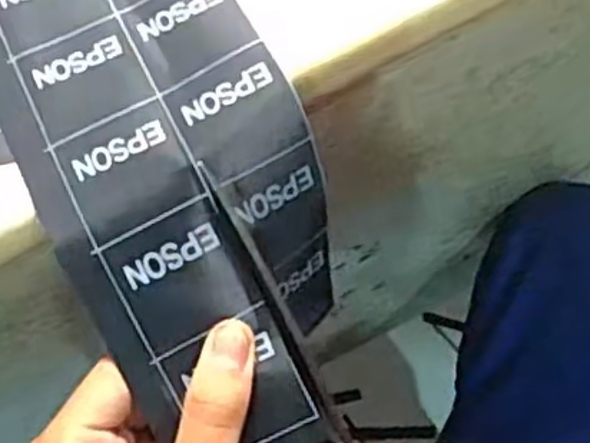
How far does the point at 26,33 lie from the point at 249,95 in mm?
88

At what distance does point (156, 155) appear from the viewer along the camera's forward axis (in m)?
0.279

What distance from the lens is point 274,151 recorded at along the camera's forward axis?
28.2 cm

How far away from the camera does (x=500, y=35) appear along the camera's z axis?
1.332ft

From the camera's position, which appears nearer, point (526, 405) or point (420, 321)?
point (526, 405)

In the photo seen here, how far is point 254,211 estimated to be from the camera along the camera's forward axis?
0.931 ft

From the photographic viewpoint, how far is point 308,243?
12.28 inches

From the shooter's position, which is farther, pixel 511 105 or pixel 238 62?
pixel 511 105

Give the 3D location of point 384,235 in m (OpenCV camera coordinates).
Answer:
(0.062, 0.010, 0.599)

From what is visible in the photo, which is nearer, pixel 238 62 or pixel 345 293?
pixel 238 62

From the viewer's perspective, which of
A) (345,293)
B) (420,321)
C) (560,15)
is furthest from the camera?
(420,321)

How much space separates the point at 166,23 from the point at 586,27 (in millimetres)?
259

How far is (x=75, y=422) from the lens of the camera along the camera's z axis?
0.268 m

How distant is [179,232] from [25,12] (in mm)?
105

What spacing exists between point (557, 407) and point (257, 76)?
33.4 centimetres

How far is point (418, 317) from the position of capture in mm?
1016

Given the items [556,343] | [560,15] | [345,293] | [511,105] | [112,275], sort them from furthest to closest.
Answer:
[345,293] → [556,343] → [511,105] → [560,15] → [112,275]

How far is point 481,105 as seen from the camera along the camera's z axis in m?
0.476

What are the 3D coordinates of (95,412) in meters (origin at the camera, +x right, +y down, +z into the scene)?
(-0.064, 0.060, 0.271)

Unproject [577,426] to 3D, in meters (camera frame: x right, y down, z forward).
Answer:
(0.166, 0.120, 0.510)

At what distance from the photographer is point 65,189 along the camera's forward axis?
275 millimetres

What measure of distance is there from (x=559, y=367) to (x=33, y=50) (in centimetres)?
38.8

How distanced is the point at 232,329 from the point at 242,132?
6.4 centimetres
